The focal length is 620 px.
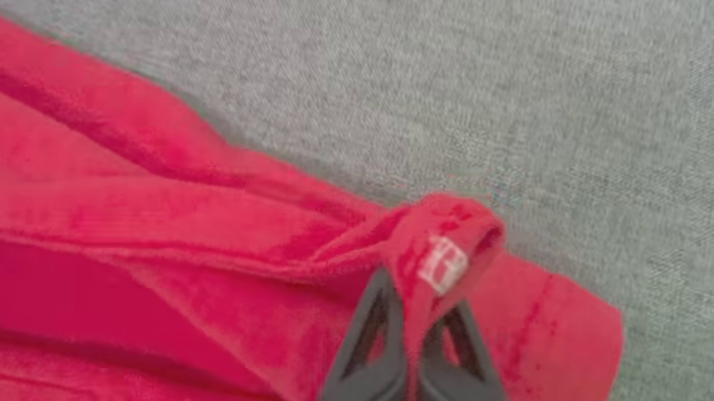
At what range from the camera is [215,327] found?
0.143 metres

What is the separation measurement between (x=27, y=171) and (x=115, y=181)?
2.5 centimetres

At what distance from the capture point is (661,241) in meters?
0.151

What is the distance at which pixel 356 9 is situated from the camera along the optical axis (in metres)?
0.171

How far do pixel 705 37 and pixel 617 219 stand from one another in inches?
2.41

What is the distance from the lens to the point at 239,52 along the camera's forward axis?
16.9 cm

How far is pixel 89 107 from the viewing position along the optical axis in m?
0.160

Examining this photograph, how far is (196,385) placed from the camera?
0.474ft

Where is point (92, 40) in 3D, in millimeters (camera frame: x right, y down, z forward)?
(-72, -44, 173)

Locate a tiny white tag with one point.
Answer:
(440, 264)

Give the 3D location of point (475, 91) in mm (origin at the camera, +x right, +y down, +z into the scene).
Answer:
(32, -29, 163)

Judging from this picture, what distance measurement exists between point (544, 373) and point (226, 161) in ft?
0.296

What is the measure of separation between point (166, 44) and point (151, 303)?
0.070 m

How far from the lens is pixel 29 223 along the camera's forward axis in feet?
0.473

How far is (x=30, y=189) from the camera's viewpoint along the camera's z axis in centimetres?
15.3
